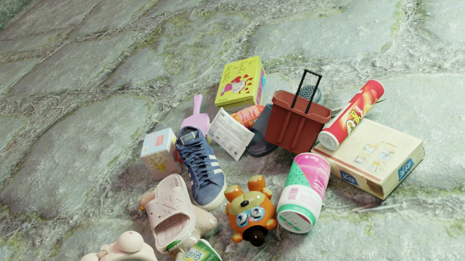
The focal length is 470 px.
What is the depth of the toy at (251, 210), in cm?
100.9
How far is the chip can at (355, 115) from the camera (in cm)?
110.0
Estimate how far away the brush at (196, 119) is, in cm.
137.3
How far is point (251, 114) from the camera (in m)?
1.26
